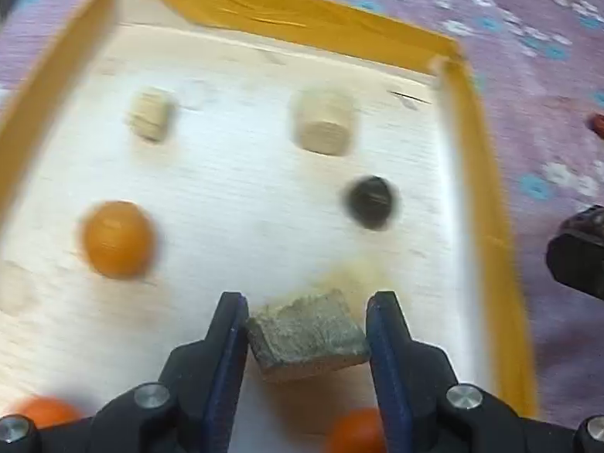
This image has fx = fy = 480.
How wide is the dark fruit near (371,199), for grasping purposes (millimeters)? Approximately 26mm.
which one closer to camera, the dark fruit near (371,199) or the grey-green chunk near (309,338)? Looks like the grey-green chunk.
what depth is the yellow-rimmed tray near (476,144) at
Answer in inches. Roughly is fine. Depth: 10in.
